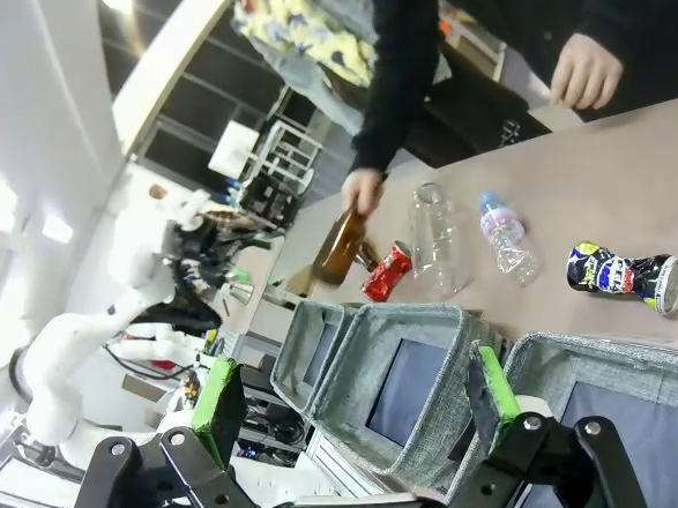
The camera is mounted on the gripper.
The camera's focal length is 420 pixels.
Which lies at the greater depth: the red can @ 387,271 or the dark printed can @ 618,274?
red can
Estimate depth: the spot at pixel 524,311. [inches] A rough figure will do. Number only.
20
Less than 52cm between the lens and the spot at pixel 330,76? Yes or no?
no
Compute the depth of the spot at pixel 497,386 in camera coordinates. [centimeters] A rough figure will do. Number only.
11
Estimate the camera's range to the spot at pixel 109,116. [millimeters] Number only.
4024
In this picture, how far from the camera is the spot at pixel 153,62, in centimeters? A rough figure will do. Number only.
485
